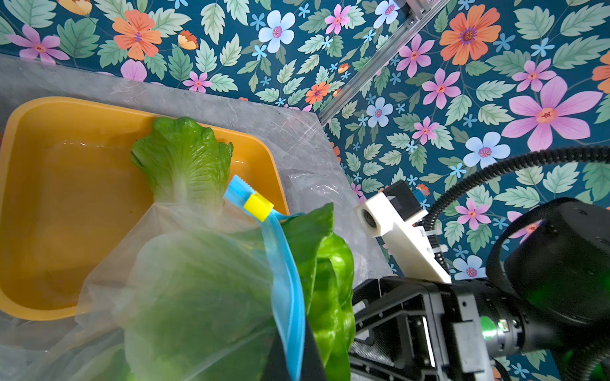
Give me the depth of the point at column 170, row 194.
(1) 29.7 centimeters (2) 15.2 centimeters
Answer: 1
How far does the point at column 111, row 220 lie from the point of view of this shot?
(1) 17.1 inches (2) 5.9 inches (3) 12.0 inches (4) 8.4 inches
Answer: 3
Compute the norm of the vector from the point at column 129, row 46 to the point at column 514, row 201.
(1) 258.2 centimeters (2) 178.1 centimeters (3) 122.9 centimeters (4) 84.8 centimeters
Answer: 4
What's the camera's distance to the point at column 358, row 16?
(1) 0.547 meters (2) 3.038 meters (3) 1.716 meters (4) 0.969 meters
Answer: 1
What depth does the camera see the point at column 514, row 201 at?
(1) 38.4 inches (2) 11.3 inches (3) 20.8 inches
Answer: 3
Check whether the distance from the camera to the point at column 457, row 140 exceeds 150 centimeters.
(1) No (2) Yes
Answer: 1
